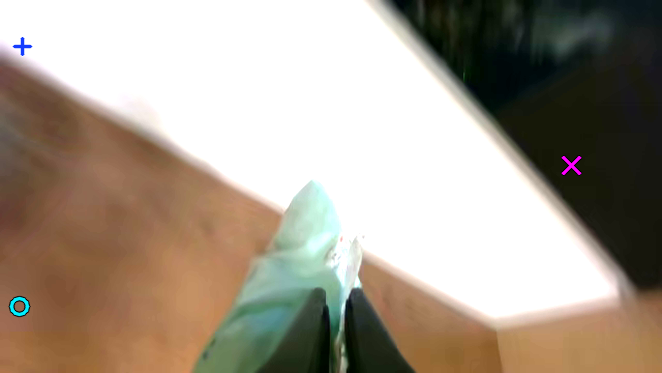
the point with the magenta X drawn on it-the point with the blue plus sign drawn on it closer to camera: The point with the blue plus sign drawn on it.
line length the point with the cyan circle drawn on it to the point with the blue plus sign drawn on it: 325 mm.
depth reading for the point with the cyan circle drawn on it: 353 mm.
